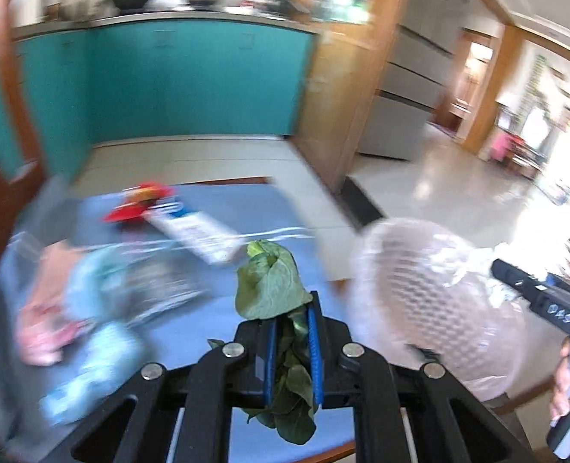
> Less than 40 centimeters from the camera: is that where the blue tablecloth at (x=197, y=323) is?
yep
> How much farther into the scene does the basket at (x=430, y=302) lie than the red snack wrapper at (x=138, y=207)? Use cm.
The gap is 10.6 centimeters.
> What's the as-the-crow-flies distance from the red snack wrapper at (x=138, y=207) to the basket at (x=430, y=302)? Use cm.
Roughly 49.8 centimeters.
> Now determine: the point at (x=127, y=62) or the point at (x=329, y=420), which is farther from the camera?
It would be the point at (x=127, y=62).
